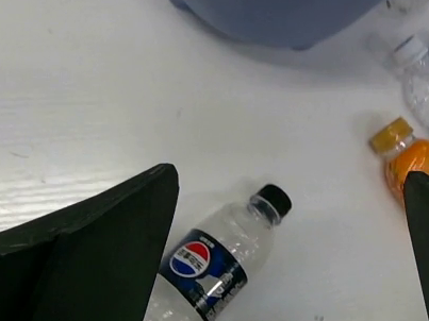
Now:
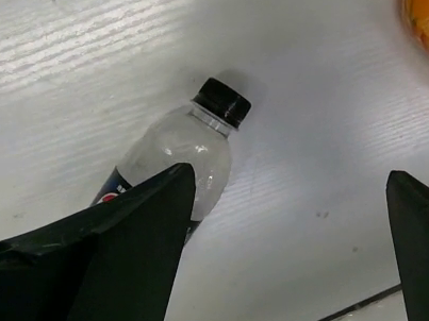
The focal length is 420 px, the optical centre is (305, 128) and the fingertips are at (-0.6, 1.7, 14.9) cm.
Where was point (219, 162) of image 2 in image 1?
[264, 244]
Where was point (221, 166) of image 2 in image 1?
[264, 247]
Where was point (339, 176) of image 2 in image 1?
[335, 288]
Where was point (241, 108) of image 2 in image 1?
[285, 207]
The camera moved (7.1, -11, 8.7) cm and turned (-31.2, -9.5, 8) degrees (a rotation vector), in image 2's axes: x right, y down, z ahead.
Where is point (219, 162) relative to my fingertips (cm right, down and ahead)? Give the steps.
Match in image 1: (264, 244)
Lens distortion: small
Without the rotation = (264, 244) rotated by (31.2, 9.5, -8) degrees = (336, 9)
Disparity in y = 9 - 162 = -153 px
Pixels from centre = 9 - 128 = -119 px
Depth = (focal length · move down - pixels from centre · move ahead) / disparity = (420 · (-11) - (-119) · 8.7) / (-153) = (-4620 - (-1035.3)) / (-153) = -3584.7 / (-153) = 23.4 cm
Right of the camera = (x - centre x) · depth / focal length = (219 - 305) · 23.4 / 420 = -4.8 cm
Down from the camera = (y - centre y) · depth / focal length = (162 - 128) · 23.4 / 420 = 1.9 cm
Offset = (right, down, depth) - fingertips = (-4.8, 1.9, 23.4) - (-0.6, 1.7, 14.9) = (-4.2, 0.2, 8.5) cm
Between the fingers? no
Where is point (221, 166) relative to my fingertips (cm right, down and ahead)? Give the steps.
Match in image 1: (264, 247)
Lens distortion: small
Without the rotation = (264, 247) rotated by (31.2, 9.5, -8) degrees = (336, 12)
Disparity in y = 12 - 166 = -154 px
Pixels from centre = 12 - 128 = -116 px
Depth = (focal length · move down - pixels from centre · move ahead) / disparity = (420 · (-11) - (-116) · 8.7) / (-154) = (-4620 - (-1009.2)) / (-154) = -3610.8 / (-154) = 23.4 cm
Right of the camera = (x - centre x) · depth / focal length = (221 - 305) · 23.4 / 420 = -4.7 cm
Down from the camera = (y - centre y) · depth / focal length = (166 - 128) · 23.4 / 420 = 2.1 cm
Offset = (right, down, depth) - fingertips = (-4.7, 2.1, 23.4) - (-0.6, 1.7, 14.9) = (-4.1, 0.4, 8.5) cm
Between the fingers? no
